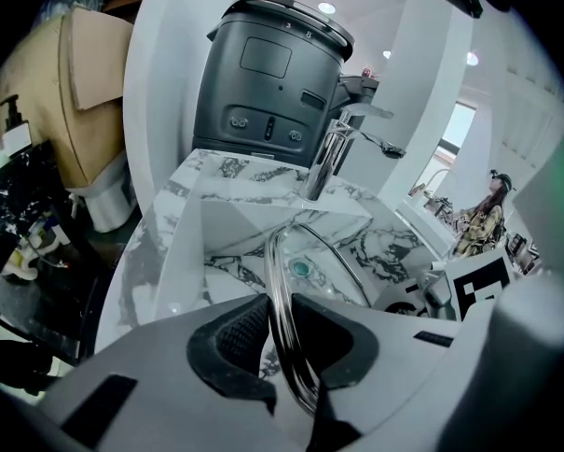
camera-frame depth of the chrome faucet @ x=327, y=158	22.7 cm
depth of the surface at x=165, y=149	47.7 cm
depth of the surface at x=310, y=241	32.7 cm
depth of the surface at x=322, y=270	32.6 cm
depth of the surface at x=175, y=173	13.7 cm
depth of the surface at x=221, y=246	25.6 cm
